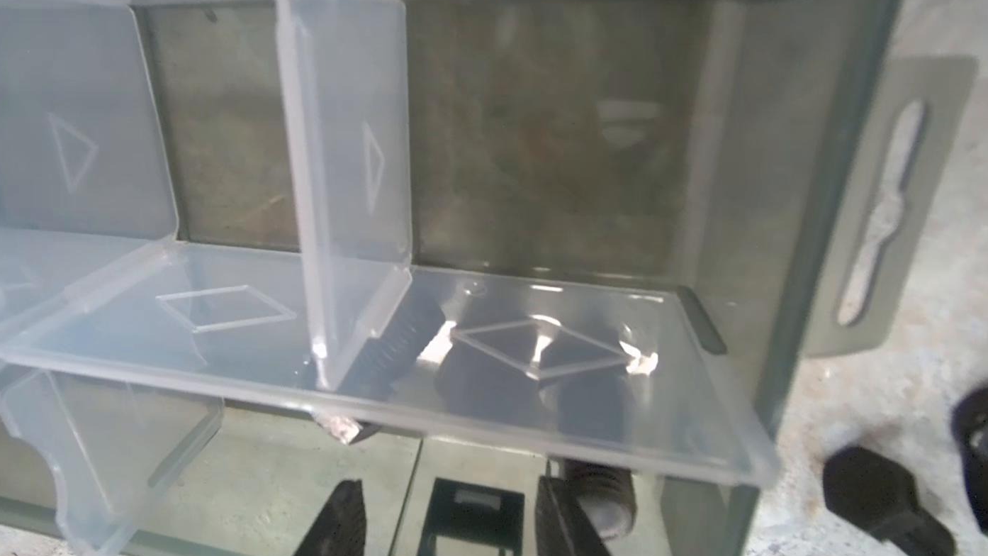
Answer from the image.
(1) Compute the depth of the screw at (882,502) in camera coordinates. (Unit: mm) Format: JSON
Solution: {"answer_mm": 124}
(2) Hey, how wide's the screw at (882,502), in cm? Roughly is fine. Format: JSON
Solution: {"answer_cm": 2}
